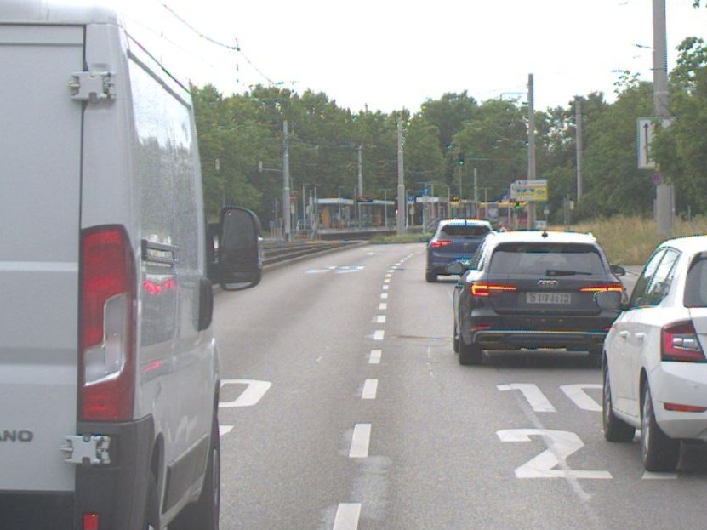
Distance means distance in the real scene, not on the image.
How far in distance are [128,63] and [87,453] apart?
48.7 inches

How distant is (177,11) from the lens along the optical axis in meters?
8.24

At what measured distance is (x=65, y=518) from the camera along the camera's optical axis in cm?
824

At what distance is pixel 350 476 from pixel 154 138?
775 centimetres

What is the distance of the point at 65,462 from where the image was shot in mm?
8216

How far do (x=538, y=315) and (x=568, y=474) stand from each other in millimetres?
12721

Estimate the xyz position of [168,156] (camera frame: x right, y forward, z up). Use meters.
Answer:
(-0.62, 9.73, 0.36)

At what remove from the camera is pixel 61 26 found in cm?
829

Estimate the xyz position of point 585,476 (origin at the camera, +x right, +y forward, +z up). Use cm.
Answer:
(136, 1707, -123)

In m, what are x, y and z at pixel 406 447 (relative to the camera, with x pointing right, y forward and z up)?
(0.34, 18.87, -1.18)

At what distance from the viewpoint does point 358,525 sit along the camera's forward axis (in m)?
14.1

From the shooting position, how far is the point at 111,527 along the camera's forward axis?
8178 millimetres

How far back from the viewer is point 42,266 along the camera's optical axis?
326 inches

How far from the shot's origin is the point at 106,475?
8.16m

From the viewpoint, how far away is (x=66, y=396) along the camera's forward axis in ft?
27.1
